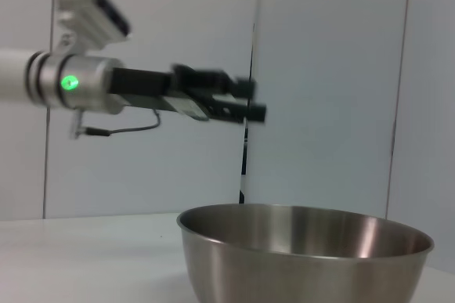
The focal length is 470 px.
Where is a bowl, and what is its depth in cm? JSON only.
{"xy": [298, 279], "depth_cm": 32.2}
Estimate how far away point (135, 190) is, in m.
0.87
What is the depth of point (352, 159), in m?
0.77
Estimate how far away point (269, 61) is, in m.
0.94
